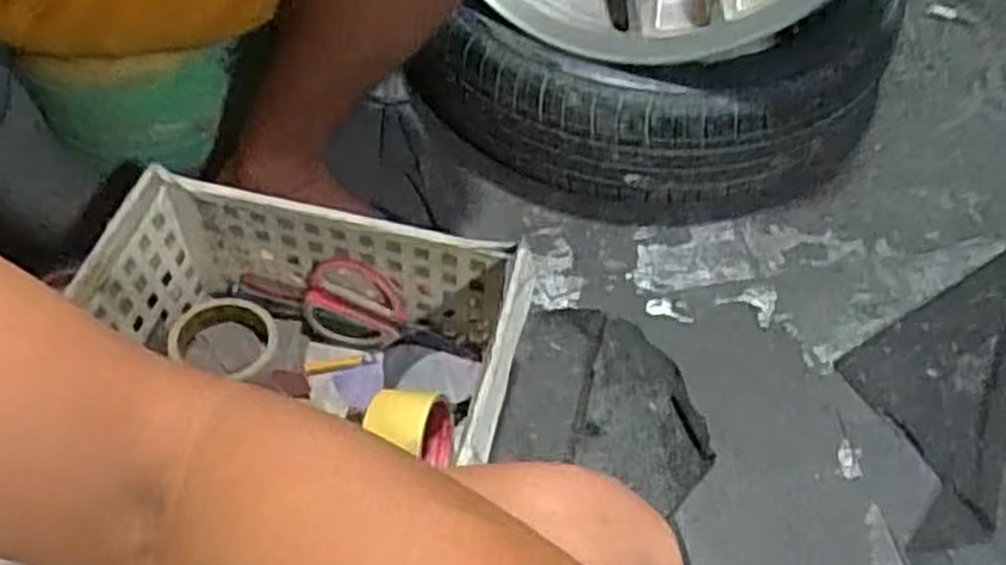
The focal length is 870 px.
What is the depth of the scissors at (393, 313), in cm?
76.5
